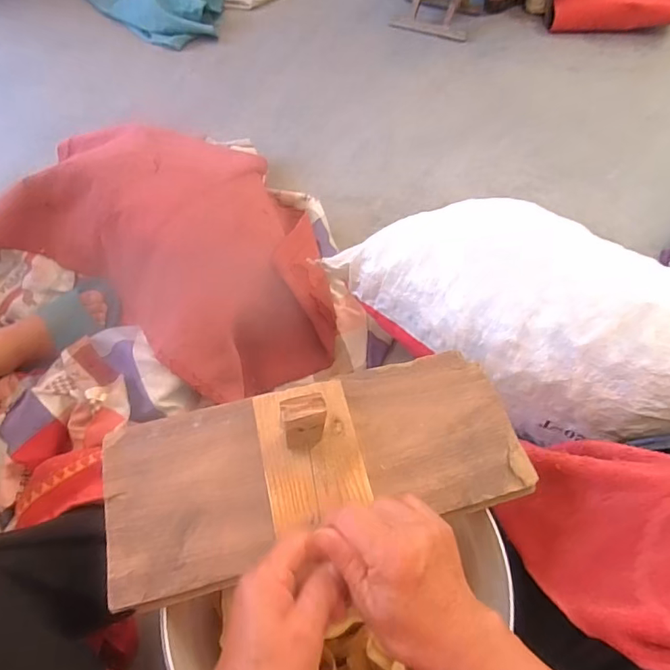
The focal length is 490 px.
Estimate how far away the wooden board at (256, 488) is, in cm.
46.0
